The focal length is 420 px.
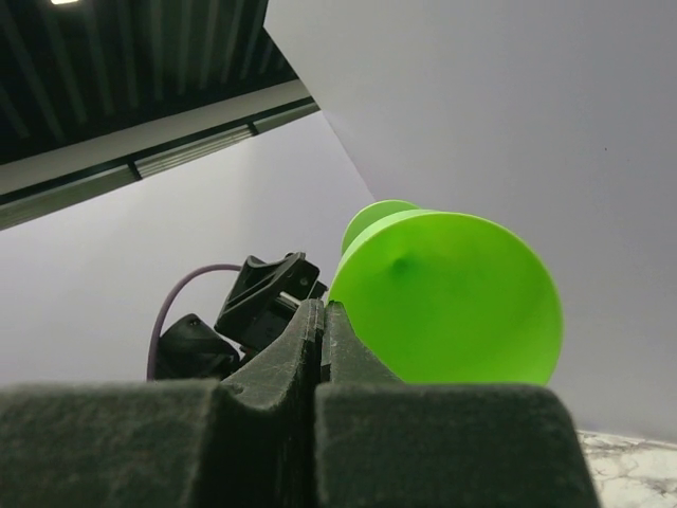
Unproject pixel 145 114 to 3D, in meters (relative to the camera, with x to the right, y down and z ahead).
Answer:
(-1.238, -0.896, 2.591)

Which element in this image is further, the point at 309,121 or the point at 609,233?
the point at 309,121

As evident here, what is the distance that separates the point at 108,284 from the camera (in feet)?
2.657

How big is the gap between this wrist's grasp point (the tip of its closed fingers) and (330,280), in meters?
0.828

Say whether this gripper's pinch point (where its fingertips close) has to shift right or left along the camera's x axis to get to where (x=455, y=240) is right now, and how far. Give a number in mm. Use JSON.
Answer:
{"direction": "right", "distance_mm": 56}

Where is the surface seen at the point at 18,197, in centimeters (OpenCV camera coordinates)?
(-177.0, -32.7, 224.0)

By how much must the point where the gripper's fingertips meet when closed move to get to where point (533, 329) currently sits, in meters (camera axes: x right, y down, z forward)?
(0.083, 0.010, 0.017)

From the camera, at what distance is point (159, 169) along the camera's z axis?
101.47 inches

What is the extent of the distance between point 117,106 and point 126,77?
0.749ft

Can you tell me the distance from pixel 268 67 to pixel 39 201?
5.414ft

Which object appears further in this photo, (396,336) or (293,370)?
(396,336)

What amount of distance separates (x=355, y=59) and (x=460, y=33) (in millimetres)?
287

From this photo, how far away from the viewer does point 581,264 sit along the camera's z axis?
67.8cm

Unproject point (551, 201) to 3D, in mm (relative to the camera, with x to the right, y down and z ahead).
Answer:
(339, -90, 666)

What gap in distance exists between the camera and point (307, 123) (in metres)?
1.056

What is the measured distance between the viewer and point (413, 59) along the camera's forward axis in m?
0.752

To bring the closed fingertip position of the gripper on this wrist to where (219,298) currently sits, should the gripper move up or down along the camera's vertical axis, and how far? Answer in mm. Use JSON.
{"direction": "down", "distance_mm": 69}

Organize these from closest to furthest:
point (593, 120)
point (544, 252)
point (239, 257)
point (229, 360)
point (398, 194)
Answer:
1. point (229, 360)
2. point (593, 120)
3. point (544, 252)
4. point (239, 257)
5. point (398, 194)

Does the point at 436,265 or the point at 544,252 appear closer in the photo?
the point at 436,265

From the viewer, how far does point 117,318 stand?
80.2 centimetres

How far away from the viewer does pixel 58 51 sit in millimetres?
1854

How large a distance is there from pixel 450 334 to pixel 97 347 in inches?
31.19

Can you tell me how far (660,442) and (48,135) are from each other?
287.7 centimetres

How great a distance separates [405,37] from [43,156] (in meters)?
2.458

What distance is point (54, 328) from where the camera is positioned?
0.761 m

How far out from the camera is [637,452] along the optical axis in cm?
70.9

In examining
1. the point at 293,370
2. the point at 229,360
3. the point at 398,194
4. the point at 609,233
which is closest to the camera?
the point at 293,370
